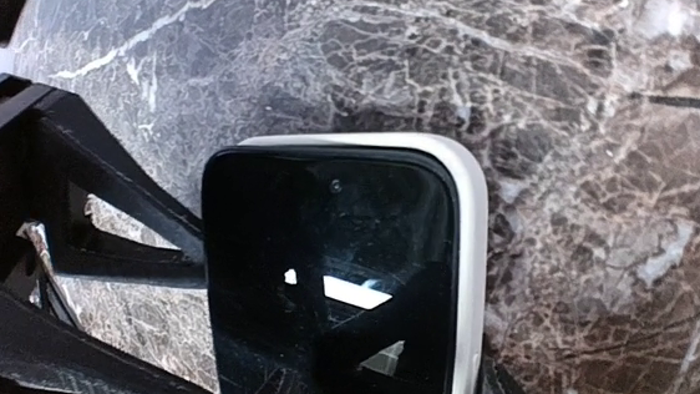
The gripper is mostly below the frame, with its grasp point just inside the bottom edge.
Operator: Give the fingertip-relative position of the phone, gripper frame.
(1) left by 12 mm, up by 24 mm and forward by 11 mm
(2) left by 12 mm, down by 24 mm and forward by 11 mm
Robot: (1)
